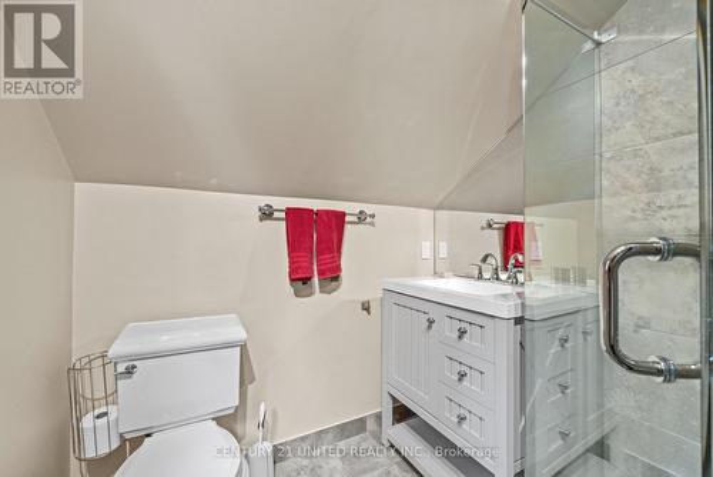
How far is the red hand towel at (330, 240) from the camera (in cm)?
158.6
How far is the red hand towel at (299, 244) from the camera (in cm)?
151.5
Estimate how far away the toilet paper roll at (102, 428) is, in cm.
105.3
